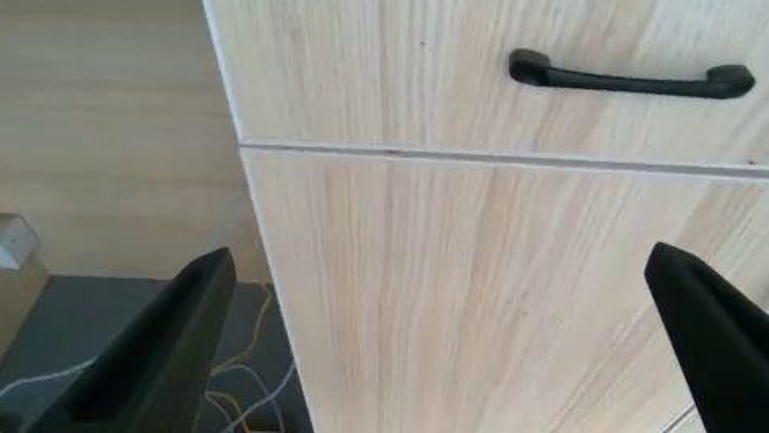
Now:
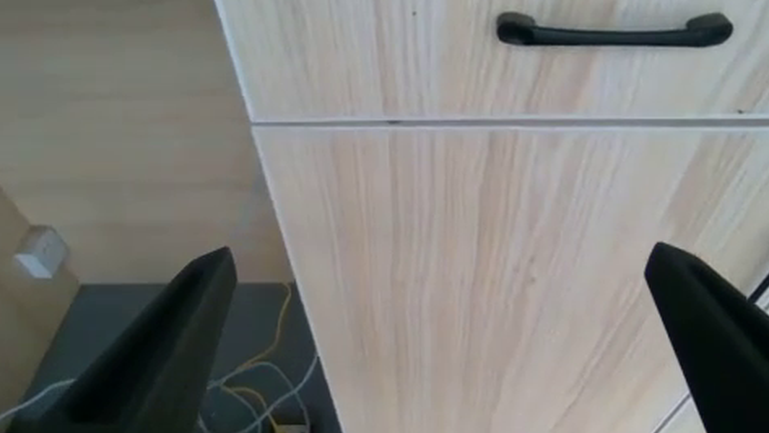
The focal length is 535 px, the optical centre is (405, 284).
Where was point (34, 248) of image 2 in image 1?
[2, 237]
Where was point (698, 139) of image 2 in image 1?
[706, 186]
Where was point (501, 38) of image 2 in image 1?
[513, 76]
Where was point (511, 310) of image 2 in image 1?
[499, 339]
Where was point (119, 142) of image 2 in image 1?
[98, 132]
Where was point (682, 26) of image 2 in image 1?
[702, 77]
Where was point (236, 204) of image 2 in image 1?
[218, 202]
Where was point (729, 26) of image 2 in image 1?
[751, 80]
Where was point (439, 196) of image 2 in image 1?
[435, 227]
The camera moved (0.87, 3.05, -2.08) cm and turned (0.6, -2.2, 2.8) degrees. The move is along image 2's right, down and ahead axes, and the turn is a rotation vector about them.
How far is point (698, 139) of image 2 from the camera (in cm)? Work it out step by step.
In image 1: (706, 186)
Lens distortion: small
Corrected for the turn = (706, 186) rotated by (-0.6, 2.2, -2.8) degrees = (728, 174)
Shift in y = 174 - 139 = 35 px
Pixels from centre = 174 - 284 = -110 px
Depth = (focal length · move down - pixels from centre · move ahead) / shift = (535 · 3.05 - (-110) · (-2.08)) / 35 = (1631.75 - 228.8) / 35 = 1402.95 / 35 = 40.1 cm
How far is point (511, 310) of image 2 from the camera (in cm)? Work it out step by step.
In image 1: (499, 339)
Lens distortion: small
Corrected for the turn = (499, 339) rotated by (-0.6, 2.2, -2.8) degrees = (523, 340)
Shift in y = 340 - 310 = 30 px
Pixels from centre = 340 - 284 = 56 px
Depth = (focal length · move down - pixels from centre · move ahead) / shift = (535 · 3.05 - 56 · (-2.08)) / 30 = (1631.75 - (-116.48)) / 30 = 1748.23 / 30 = 58.3 cm
